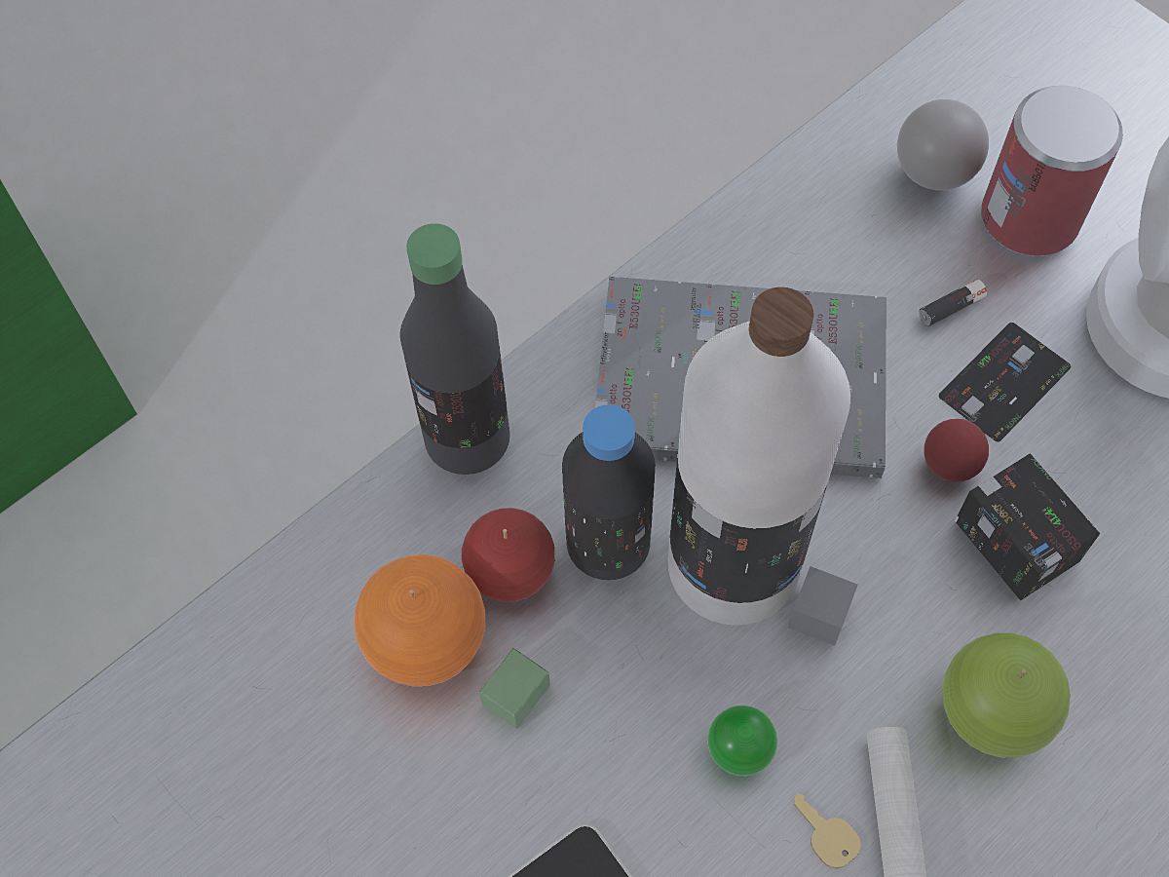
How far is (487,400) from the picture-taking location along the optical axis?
3.136 ft

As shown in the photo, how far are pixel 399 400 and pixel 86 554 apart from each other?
18.67 inches

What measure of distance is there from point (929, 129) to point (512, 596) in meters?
0.458

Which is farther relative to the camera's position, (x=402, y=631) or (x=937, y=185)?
(x=937, y=185)

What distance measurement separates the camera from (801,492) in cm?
81.1

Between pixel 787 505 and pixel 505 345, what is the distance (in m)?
1.384

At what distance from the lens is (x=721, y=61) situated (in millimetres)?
2414

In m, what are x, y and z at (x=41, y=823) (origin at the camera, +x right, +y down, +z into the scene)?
(-0.335, 0.238, 0.925)

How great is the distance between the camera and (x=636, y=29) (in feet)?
8.029

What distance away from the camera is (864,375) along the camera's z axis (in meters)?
1.044

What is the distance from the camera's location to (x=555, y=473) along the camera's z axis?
1032 mm

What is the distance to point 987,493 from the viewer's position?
38.07 inches

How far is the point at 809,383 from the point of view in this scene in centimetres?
75.0

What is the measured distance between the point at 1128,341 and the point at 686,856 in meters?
0.464

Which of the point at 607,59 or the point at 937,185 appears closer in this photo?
the point at 937,185

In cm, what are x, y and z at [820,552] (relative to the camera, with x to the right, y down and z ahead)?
(15.8, 7.6, 100.2)

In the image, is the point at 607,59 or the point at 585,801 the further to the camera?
the point at 607,59

